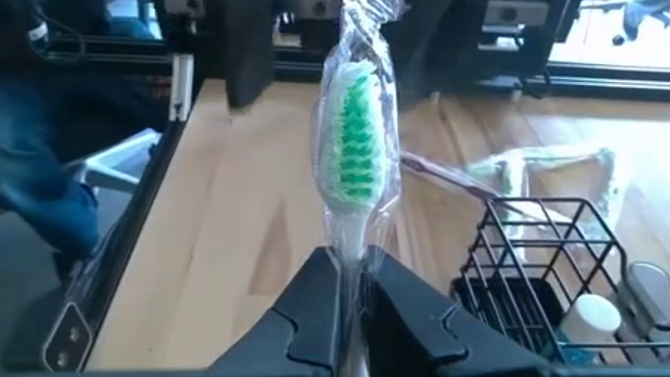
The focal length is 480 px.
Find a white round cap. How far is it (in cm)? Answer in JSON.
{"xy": [590, 322], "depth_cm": 24.3}
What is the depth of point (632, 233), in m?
0.45
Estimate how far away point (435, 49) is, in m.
0.20
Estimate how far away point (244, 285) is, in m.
0.38
